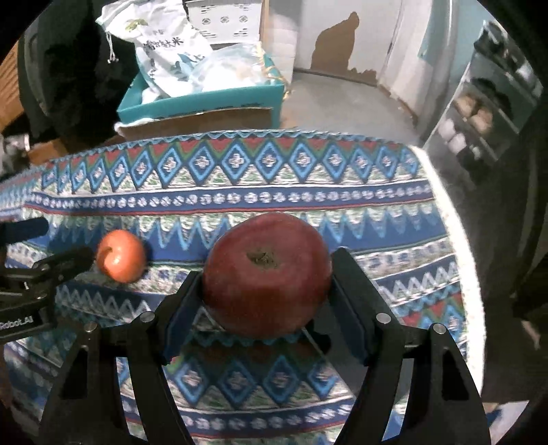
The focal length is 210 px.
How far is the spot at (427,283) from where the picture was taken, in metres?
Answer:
0.158 meters.
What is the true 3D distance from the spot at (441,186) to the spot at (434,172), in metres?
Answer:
0.024 meters.
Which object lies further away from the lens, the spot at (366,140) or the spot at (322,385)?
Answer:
The spot at (366,140).
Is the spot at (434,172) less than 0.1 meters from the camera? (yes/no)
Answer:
No.
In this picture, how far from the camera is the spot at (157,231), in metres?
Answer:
0.187 meters.
